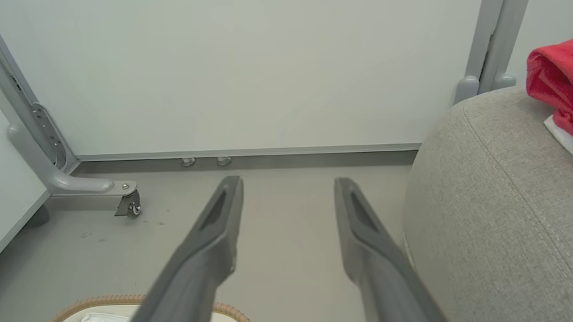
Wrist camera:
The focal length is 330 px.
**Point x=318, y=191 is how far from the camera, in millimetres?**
Around 752 millimetres.

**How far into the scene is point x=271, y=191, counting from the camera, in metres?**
0.769 metres or so.

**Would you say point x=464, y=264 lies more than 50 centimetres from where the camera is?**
No.

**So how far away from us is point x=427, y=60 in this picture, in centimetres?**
Close to 62.2 centimetres.

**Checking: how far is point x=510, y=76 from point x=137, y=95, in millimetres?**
Estimated: 763 millimetres.

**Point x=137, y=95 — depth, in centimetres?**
It's about 71.2 centimetres away.

